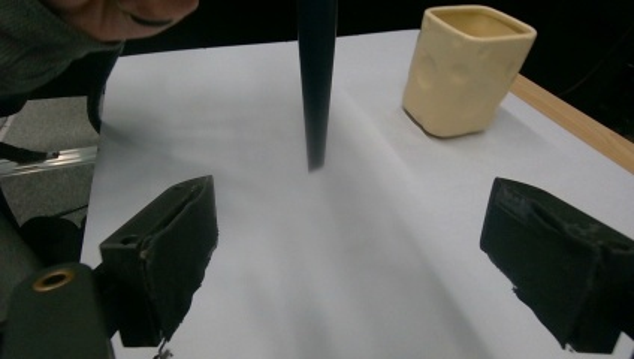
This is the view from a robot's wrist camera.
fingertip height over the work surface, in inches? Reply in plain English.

The tips are 5.1 in up.

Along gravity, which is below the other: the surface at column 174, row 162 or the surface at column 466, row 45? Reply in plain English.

The surface at column 174, row 162 is lower.

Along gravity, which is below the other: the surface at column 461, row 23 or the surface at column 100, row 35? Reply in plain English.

It's the surface at column 461, row 23.

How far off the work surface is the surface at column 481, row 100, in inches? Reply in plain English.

It's 2.0 in up.

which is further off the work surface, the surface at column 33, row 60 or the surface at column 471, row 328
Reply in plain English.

The surface at column 33, row 60 is higher.

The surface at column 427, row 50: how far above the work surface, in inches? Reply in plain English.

It's 3.2 in up.

